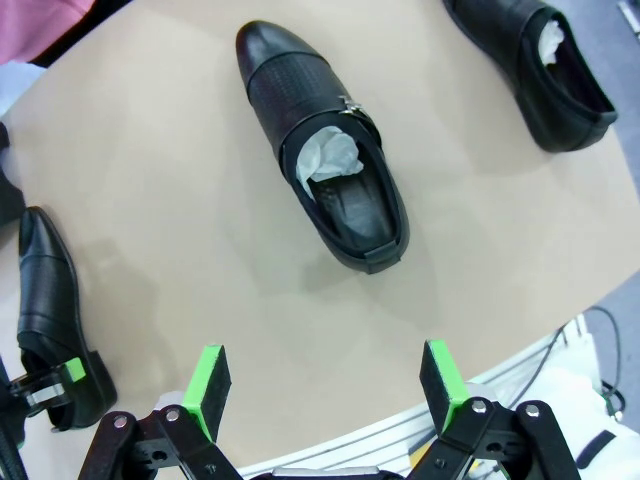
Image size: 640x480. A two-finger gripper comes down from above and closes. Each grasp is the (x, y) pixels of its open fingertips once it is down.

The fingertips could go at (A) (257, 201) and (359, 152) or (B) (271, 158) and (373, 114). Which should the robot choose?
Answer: B

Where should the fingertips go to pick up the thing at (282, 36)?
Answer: [[280, 179], [373, 117]]

